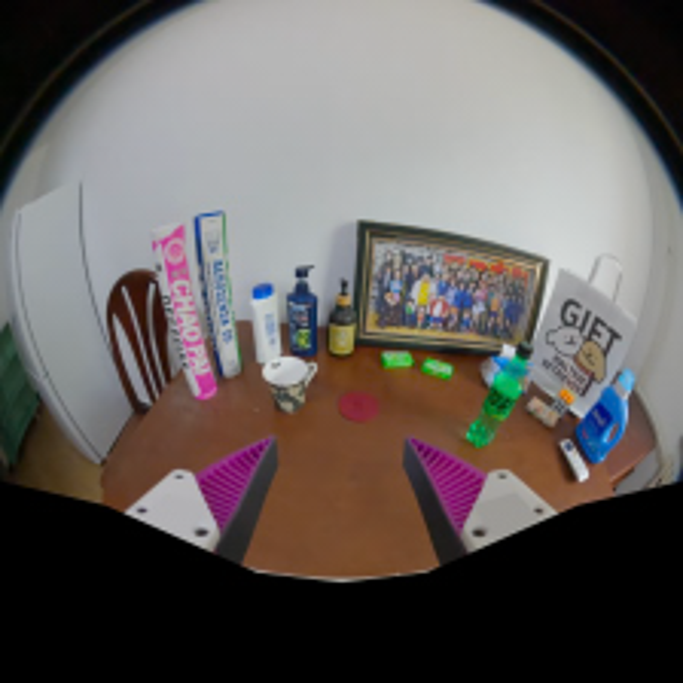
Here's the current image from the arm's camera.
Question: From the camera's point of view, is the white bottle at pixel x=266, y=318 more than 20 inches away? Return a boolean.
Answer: true

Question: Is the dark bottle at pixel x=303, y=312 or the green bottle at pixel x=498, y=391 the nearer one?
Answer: the green bottle

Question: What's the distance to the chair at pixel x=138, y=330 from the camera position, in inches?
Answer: 29.6 inches

